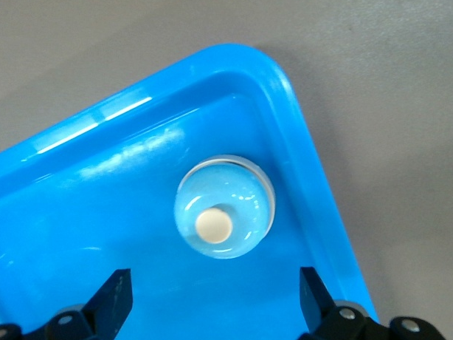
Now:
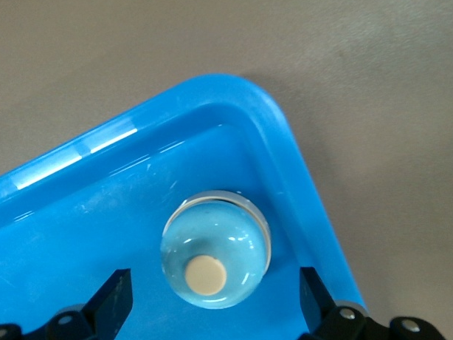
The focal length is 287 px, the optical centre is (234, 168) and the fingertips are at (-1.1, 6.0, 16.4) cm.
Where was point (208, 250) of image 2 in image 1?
[217, 204]
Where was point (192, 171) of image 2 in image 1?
[206, 137]
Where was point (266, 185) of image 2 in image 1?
[274, 154]
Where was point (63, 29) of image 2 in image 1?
[93, 0]
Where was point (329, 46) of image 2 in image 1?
[339, 20]
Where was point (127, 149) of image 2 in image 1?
[143, 115]
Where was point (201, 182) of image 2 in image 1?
[214, 147]
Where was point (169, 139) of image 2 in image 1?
[183, 106]
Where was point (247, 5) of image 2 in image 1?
out of view
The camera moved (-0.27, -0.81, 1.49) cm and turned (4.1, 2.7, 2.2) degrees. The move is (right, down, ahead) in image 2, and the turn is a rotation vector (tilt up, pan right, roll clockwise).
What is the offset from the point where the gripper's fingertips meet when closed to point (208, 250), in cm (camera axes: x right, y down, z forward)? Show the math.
Match in image 1: (217, 204)
Lens distortion: small
Without the rotation = (217, 204) rotated by (-4.1, -2.7, -2.2) degrees = (205, 226)
Disparity in y = 226 - 250 = -24 px
Pixels from centre = 226 - 168 = 58 px
Depth = (focal length × move down - pixels from centre × move ahead) / disparity = (287 × (-0.81) - 58 × 1.49) / (-24) = (-232.47 - 86.42) / (-24) = -318.89 / (-24) = 13.3 cm
Right of the camera = (x - centre x) × depth / focal length = (208 - 234) × 13.3 / 287 = -1.2 cm
Down from the camera = (y - centre y) × depth / focal length = (250 - 168) × 13.3 / 287 = 3.8 cm
Offset = (right, down, depth) - fingertips = (-1.2, 3.8, 13.3) - (-1.1, 6.0, 16.4) = (-0.1, -2.2, -3.1) cm
If I closed now, would that point be between the fingertips? no
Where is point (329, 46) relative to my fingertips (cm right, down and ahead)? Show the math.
Match in image 1: (339, 20)
Lens distortion: small
Without the rotation = (339, 20) rotated by (-4.1, -2.7, -2.2) degrees = (316, 44)
Disparity in x = 316 - 329 = -13 px
Pixels from centre = 316 - 234 = 82 px
Depth = (focal length × move right - pixels from centre × move ahead) / disparity = (287 × (-0.27) - 82 × 1.49) / (-13) = (-77.49 - 122.18) / (-13) = -199.67 / (-13) = 15.4 cm
Right of the camera = (x - centre x) × depth / focal length = (329 - 234) × 15.4 / 287 = 5.1 cm
Down from the camera = (y - centre y) × depth / focal length = (46 - 168) × 15.4 / 287 = -6.5 cm
Offset = (right, down, depth) - fingertips = (5.1, -6.5, 15.4) - (-1.1, 6.0, 16.4) = (6.2, -12.5, -1.0) cm
If I closed now, would that point be between the fingertips? no
